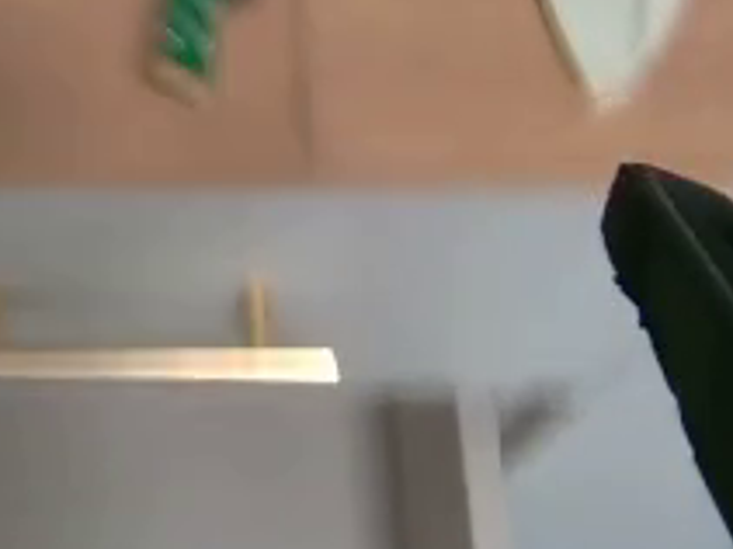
<question>How far into the scene is point (578,126), counting from the camera?</question>
<answer>Roughly 314 millimetres.</answer>
<question>Find the real distance, not the image one, between point (335,105) and point (463,151).</question>
<answer>Roughly 35 millimetres.</answer>
<question>distance from point (578,126) to point (661,484)?</question>
<answer>Roughly 454 millimetres.</answer>
<question>How much distance separates the camera from point (335,105)?</question>
<answer>Roughly 303 millimetres.</answer>
<question>Give me the range from the camera to point (171,74).</question>
<answer>Roughly 296 millimetres.</answer>
<question>Say how far point (171,74) is from point (286,175).</question>
<answer>Roughly 41 millimetres.</answer>
<question>Could you check if point (463,151) is closer to the camera than 600 millimetres? Write 1 for yes and 0 for no.</question>
<answer>1</answer>
<question>between point (286,175) and point (661,484) which is further from camera</question>
<answer>Point (661,484).</answer>
